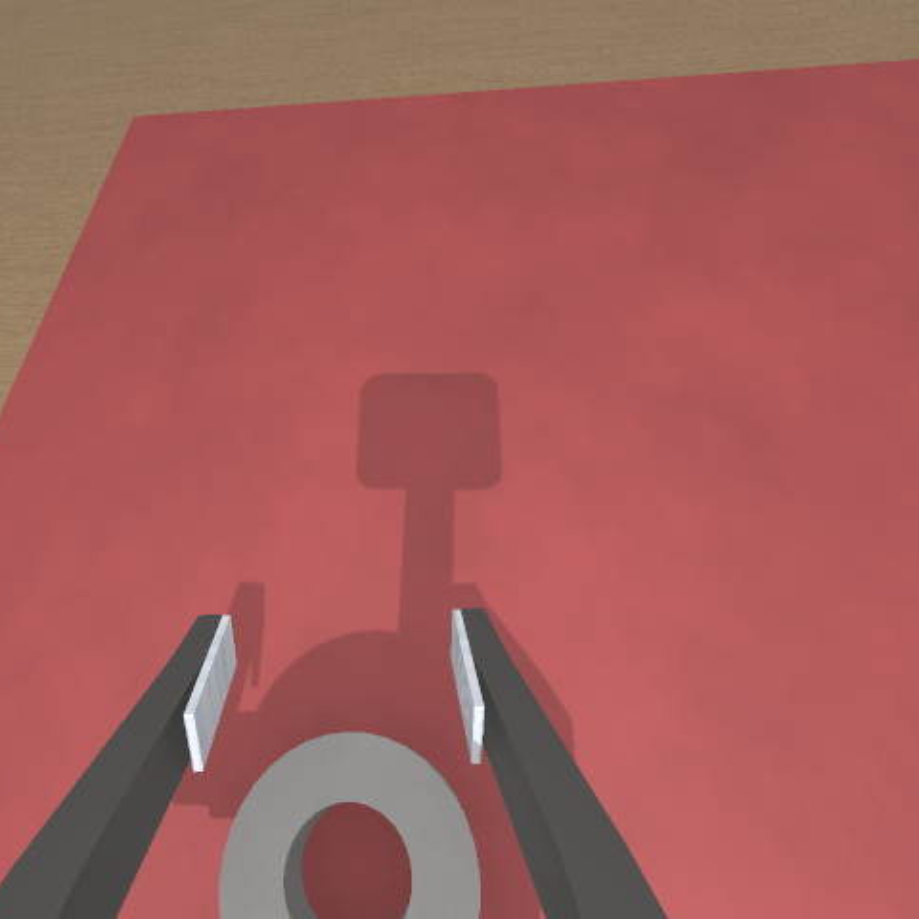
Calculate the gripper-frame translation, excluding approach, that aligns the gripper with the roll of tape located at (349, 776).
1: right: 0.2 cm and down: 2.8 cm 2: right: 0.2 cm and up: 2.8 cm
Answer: 1
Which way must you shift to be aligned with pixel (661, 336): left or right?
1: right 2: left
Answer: 1
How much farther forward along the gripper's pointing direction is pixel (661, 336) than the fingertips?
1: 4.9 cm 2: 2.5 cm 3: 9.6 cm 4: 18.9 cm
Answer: 3
